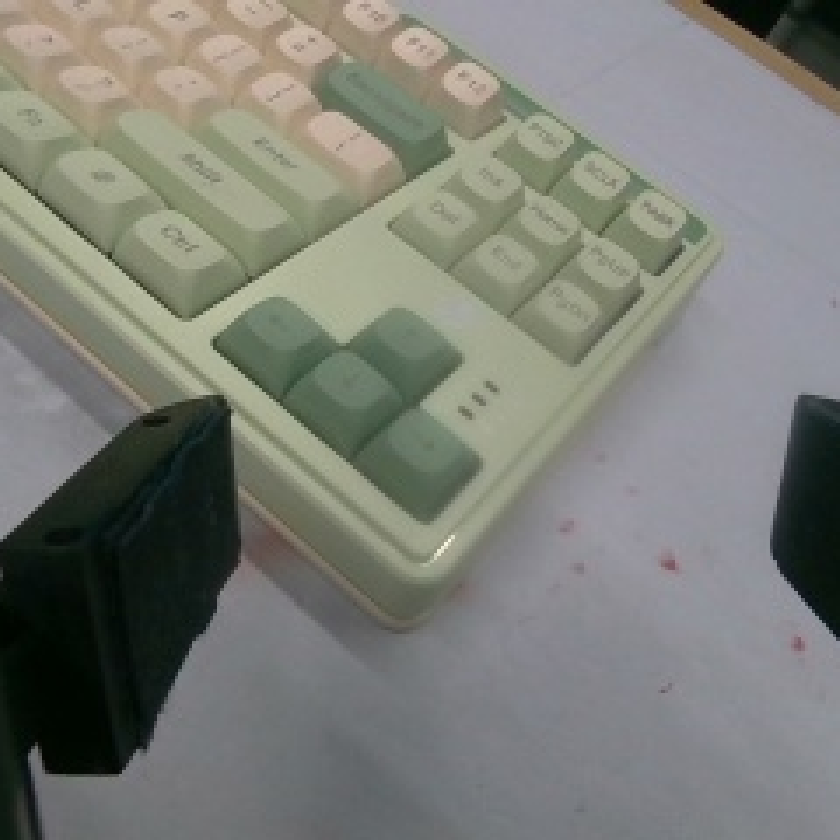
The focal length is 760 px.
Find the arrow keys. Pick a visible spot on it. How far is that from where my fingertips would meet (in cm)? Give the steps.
Where the fingertips would meet: pixel (506, 478), depth: about 11.2 cm
Arrow keys: pixel (344, 397), depth: about 14.7 cm
Ahead = object depth - fingertip depth = 14.7 - 11.2 = 3.5 cm
Right of the fingertips: about -2.8 cm
Down from the fingertips: about -1.3 cm
Total distance = sqrt(ahead^2 + right^2 + down^2) = sqrt(3.5^2 + (-2.8)^2 + (-1.3)^2) = 4.7 cm
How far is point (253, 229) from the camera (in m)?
0.164
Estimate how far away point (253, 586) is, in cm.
15.0
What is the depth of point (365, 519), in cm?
14.3
